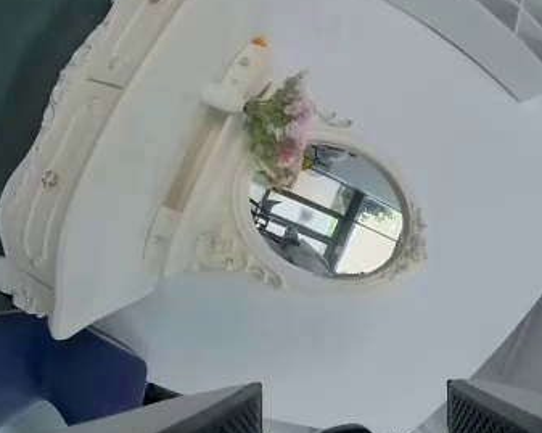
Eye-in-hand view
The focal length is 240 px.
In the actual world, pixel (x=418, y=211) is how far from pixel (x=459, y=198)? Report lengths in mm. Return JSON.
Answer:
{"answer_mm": 220}
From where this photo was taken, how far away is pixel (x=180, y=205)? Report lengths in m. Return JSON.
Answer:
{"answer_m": 0.720}
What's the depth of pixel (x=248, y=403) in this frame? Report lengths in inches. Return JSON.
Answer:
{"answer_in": 2.7}
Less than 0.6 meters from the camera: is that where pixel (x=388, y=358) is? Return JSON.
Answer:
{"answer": false}
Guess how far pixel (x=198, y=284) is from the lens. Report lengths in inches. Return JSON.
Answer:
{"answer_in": 32.0}
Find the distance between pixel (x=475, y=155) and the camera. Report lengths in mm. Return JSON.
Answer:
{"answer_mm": 778}
